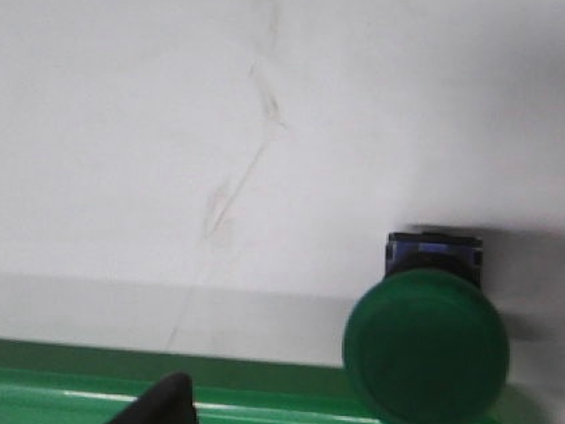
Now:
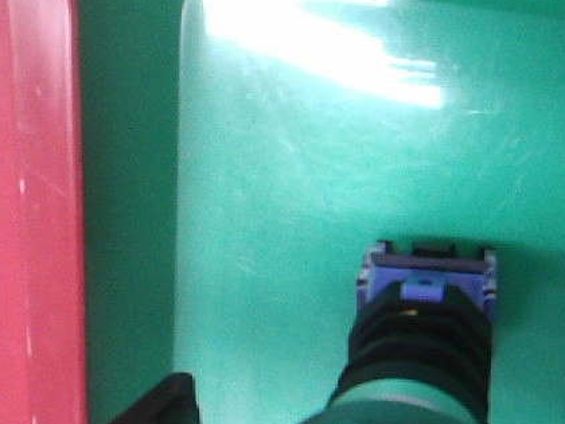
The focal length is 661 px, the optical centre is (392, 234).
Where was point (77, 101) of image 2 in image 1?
out of view
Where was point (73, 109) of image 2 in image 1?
out of view
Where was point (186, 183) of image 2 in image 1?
out of view
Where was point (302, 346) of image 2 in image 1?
out of view
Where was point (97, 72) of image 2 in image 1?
out of view
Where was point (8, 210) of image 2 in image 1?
out of view
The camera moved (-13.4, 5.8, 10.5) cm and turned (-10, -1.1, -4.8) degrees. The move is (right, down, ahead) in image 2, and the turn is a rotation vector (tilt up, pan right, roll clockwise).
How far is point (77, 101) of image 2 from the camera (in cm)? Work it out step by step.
Same point in image 1: out of view, so can't triangulate
Estimated depth: about 13.3 cm
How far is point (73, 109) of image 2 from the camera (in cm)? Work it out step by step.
Same point in image 1: out of view, so can't triangulate
Estimated depth: about 13.2 cm
